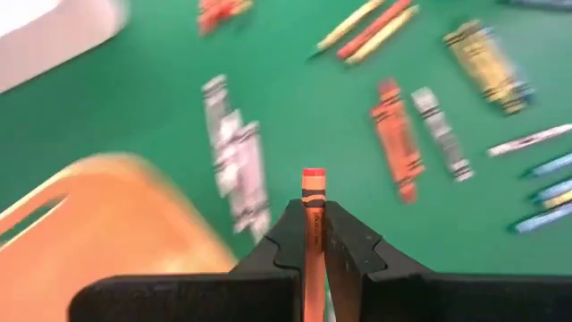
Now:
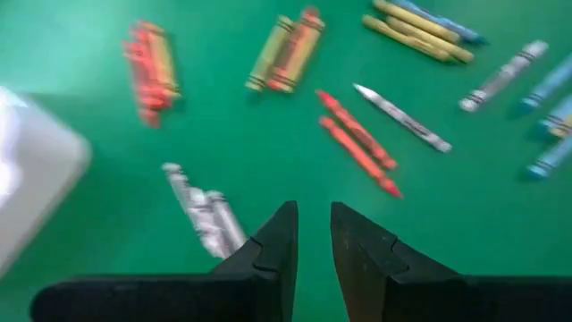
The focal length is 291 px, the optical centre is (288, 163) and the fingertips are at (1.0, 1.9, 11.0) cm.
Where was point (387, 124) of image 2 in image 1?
[425, 136]
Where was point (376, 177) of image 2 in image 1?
[398, 177]
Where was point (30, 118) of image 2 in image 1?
out of view
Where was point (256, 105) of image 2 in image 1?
[315, 62]
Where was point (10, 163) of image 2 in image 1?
out of view
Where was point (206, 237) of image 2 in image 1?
[224, 172]
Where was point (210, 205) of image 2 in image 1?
[242, 137]
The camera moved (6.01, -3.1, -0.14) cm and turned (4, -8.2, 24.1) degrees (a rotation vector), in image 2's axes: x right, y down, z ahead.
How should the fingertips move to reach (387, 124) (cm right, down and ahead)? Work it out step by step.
Match in image 1: (425, 136)
Lens distortion: small
With the camera's turn undone = (425, 136) rotated by (-4, 8.2, -24.1) degrees = (456, 88)
Shift in x = 456 - 387 = 69 px
Pixels from centre = 456 - 288 = 168 px
Depth = (focal length × move right - pixels from centre × move ahead) / shift = (291 × 6.01 - 168 × (-0.14)) / 69 = (1748.91 - (-23.52)) / 69 = 1772.43 / 69 = 25.7 cm
Right of the camera = (x - centre x) × depth / focal length = (387 - 288) × 25.7 / 291 = 8.7 cm
Down from the camera = (y - centre y) × depth / focal length = (124 - 163) × 25.7 / 291 = -3.4 cm
Offset = (right, down, depth) - fingertips = (8.7, -3.4, 25.7) - (1.0, 1.9, 11.0) = (7.7, -5.3, 14.7) cm
Between the fingers? no
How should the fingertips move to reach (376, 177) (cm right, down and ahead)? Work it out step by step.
Match in image 1: (398, 177)
Lens distortion: small
With the camera's turn undone = (398, 177) rotated by (-4, 8.2, -24.1) degrees = (448, 140)
Shift in x = 448 - 376 = 72 px
Pixels from centre = 448 - 288 = 160 px
Depth = (focal length × move right - pixels from centre × move ahead) / shift = (291 × 6.01 - 160 × (-0.14)) / 72 = (1748.91 - (-22.4)) / 72 = 1771.31 / 72 = 24.6 cm
Right of the camera = (x - centre x) × depth / focal length = (376 - 288) × 24.6 / 291 = 7.4 cm
Down from the camera = (y - centre y) × depth / focal length = (177 - 163) × 24.6 / 291 = 1.2 cm
Offset = (right, down, depth) - fingertips = (7.4, 1.2, 24.6) - (1.0, 1.9, 11.0) = (6.4, -0.7, 13.6) cm
Between the fingers? no
